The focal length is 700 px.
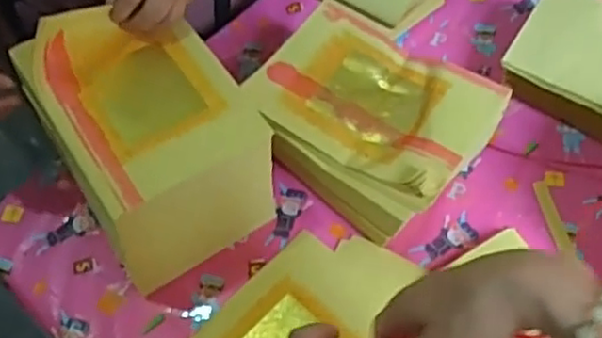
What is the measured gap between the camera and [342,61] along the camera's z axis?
2.396 ft

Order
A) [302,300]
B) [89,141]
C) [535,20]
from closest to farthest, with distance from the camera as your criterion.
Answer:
[89,141]
[302,300]
[535,20]

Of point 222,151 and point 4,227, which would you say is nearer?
point 222,151

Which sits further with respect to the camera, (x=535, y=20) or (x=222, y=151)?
(x=535, y=20)

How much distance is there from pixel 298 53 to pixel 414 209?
214mm

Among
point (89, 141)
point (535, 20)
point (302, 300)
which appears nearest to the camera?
point (89, 141)

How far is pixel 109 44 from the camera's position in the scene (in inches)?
26.67

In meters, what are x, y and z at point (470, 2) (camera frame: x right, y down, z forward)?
(0.216, -0.213, 0.884)

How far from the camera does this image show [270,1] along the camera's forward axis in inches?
35.23

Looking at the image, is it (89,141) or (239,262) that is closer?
(89,141)

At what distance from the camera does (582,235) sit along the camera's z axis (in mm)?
721

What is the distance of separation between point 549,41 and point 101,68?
0.474 metres

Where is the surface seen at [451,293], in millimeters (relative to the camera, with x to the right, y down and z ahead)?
(78, 65, 359)

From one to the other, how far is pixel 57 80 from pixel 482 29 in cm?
50.5

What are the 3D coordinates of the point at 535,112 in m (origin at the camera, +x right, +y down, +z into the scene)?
(0.269, -0.065, 0.789)

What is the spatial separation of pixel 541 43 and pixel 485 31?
111 mm

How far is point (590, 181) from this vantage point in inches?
29.47

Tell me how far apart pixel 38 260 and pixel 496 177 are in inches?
19.31

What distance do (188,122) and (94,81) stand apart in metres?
0.106

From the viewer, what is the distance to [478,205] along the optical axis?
0.737m

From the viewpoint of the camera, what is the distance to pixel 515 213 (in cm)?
73.1

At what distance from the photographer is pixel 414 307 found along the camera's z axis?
391 millimetres

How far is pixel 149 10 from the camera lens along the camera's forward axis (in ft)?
2.186
